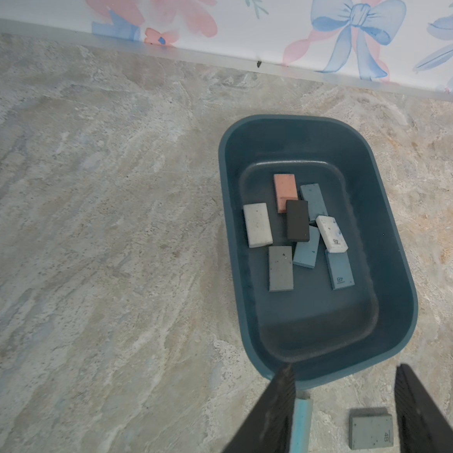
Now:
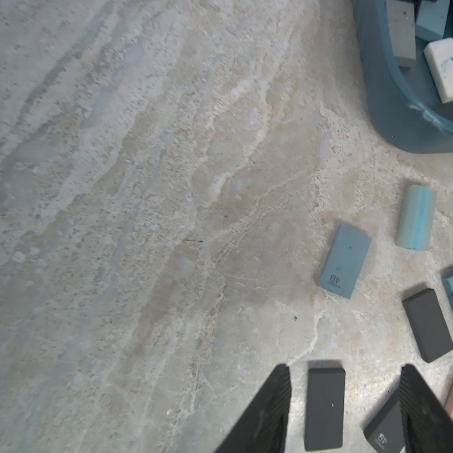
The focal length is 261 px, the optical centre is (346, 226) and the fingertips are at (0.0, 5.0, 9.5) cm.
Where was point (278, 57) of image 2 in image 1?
[179, 304]
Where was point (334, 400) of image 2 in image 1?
out of view
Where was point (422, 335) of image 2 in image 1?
out of view
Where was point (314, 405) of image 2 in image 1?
out of view
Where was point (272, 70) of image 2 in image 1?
[172, 317]
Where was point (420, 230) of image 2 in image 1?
[299, 443]
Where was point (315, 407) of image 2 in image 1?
out of view
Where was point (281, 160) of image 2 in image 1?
[174, 399]
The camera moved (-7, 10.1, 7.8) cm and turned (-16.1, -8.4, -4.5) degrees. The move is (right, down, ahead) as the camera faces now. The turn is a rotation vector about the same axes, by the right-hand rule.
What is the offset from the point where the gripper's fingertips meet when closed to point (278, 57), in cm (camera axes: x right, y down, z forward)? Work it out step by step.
Same point in image 1: (179, 304)
Lens distortion: small, but non-square pixels can throw off triangulation
Depth ≈ 19.2 cm
Right of the camera ≈ -5.0 cm
Down from the camera ≈ -11.6 cm
Offset = (right, down, depth) - fingertips = (-5.0, -11.6, 19.2) - (0.0, 5.0, 9.5) = (-5.0, -16.6, 9.7) cm
Would the fingertips close on that exact spot? no
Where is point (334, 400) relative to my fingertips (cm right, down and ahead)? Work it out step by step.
Same point in image 1: out of view, so can't triangulate
Depth ≈ 17.2 cm
Right of the camera ≈ -0.8 cm
Down from the camera ≈ 10.8 cm
Offset = (right, down, depth) - fingertips = (-0.8, 10.8, 17.2) - (0.0, 5.0, 9.5) = (-0.8, 5.8, 7.7) cm
Would the fingertips close on that exact spot? no
